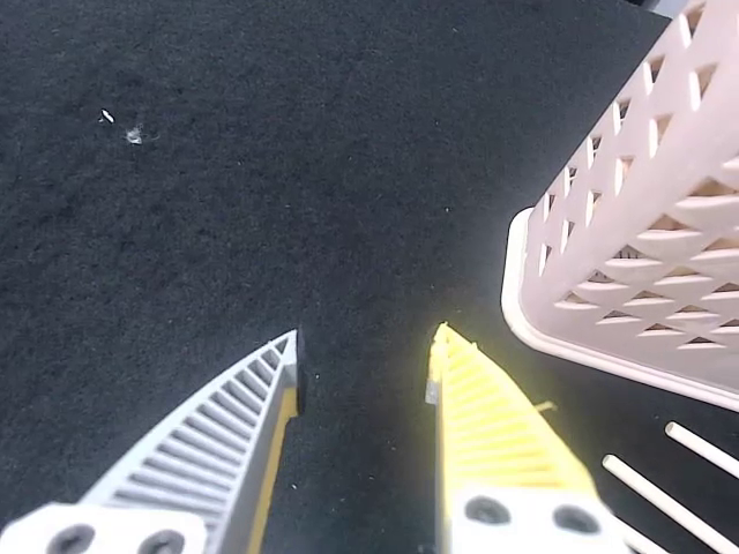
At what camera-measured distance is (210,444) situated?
0.309 ft

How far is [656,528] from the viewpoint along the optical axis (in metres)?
0.180

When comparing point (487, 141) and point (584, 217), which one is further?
point (487, 141)

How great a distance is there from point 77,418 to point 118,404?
12mm

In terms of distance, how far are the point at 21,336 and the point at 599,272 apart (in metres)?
0.183

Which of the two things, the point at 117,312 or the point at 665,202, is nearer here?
the point at 665,202

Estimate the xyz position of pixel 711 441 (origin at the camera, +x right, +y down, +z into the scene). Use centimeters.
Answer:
(13.5, 6.6, 20.0)

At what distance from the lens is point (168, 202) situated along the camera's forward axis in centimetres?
20.6

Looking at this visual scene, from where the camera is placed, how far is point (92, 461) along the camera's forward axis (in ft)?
0.513

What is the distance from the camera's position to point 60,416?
0.527ft

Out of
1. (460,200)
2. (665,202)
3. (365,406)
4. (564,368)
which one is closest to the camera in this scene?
(665,202)

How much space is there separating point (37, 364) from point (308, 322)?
8.8 cm

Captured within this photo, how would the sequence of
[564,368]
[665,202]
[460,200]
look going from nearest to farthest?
[665,202]
[564,368]
[460,200]

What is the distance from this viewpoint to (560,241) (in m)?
0.180

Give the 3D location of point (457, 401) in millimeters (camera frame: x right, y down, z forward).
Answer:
(20, 26, 105)

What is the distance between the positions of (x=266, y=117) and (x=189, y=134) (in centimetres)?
3.5

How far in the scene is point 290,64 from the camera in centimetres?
25.8

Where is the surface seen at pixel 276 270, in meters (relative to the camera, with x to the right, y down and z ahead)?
(-0.031, 0.000, 0.201)

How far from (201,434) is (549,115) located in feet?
0.813

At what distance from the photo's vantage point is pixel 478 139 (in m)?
0.258

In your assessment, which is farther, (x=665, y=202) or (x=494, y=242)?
(x=494, y=242)

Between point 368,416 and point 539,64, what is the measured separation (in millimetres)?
226

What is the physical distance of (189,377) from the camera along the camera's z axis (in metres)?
0.174
